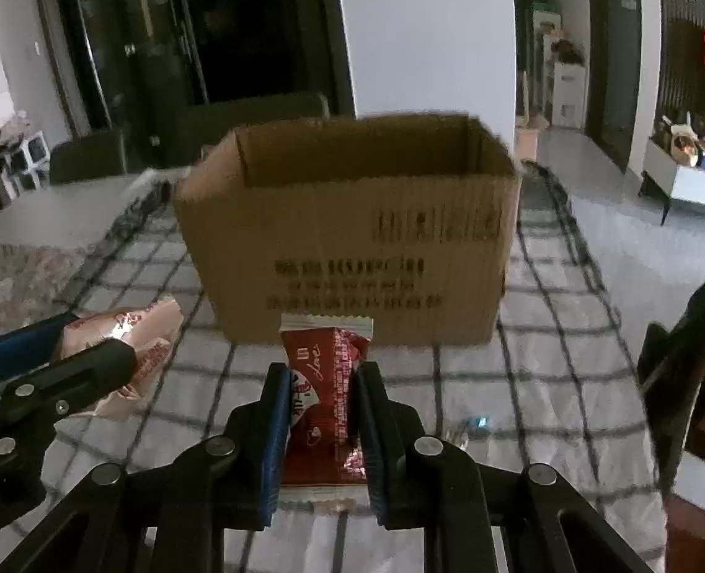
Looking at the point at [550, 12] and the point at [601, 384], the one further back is the point at [550, 12].
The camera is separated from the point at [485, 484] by 6.8 cm.
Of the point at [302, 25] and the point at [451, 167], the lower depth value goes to the point at [451, 167].
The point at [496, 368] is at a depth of 28.5 cm.
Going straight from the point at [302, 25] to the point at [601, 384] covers 152.0 cm.
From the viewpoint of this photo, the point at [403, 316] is 28.5 cm away.
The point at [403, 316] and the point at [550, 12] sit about 403.0 cm from each other.
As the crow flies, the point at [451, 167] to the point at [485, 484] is 32.5 cm.
